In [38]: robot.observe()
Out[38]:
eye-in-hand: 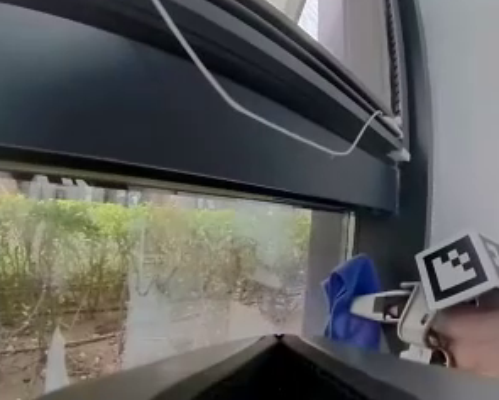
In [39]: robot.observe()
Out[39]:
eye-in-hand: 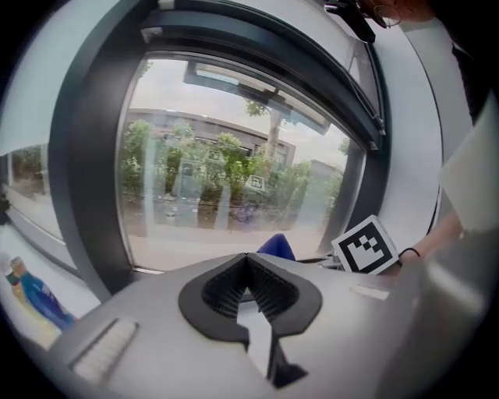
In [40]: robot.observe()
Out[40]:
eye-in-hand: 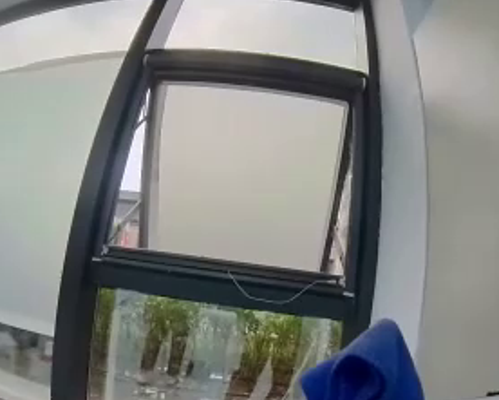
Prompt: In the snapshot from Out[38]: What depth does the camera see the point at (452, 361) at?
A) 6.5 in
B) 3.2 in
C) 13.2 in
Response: A

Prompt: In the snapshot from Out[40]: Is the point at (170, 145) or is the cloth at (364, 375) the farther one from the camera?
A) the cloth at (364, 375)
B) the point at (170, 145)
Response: B

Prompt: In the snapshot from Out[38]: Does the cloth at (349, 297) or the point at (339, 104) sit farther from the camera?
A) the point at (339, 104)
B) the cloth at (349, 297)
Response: B

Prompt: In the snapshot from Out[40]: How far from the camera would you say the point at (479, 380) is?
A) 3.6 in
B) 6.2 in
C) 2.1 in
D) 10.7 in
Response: D

